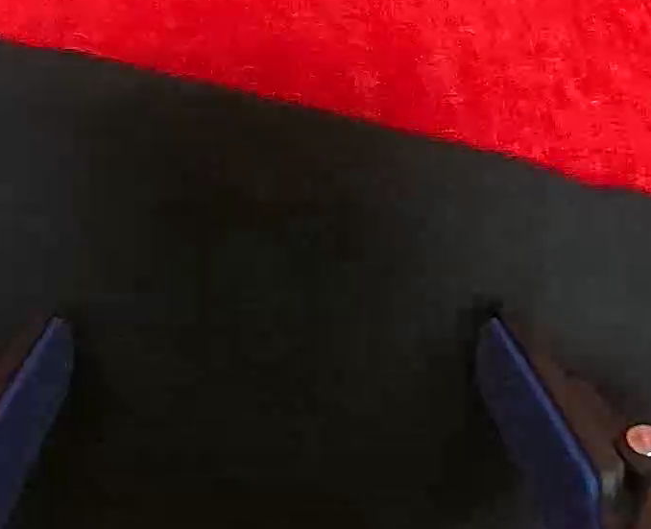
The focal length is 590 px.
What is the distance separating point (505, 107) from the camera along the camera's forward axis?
0.515 ft

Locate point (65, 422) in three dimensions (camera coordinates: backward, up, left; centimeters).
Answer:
(-10.2, -3.2, 4.8)

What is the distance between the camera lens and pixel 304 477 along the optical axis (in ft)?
0.35

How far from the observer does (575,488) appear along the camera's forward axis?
0.07 metres

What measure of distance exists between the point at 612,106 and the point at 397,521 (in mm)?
135

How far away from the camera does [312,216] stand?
0.12 metres

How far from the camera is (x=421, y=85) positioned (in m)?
0.16

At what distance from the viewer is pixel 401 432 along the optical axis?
0.365 feet

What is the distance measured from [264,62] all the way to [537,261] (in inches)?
3.45

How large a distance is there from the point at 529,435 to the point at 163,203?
0.270 ft

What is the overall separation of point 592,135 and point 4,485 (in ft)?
0.54

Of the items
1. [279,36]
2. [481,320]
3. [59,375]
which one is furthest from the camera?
[279,36]

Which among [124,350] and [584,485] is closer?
[584,485]

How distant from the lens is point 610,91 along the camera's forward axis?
166 mm

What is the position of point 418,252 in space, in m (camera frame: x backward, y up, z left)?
(-0.123, 0.002, -0.019)

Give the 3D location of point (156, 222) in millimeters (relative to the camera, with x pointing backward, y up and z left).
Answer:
(-115, 8, 34)

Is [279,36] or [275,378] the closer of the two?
[275,378]

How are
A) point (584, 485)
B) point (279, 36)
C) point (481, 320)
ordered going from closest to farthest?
point (584, 485) → point (481, 320) → point (279, 36)

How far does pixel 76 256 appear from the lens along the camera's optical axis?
0.11 meters

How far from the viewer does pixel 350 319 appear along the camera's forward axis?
4.58 inches

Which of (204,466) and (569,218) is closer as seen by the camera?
(204,466)

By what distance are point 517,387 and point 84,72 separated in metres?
0.11

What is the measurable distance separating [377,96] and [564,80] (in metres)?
0.06
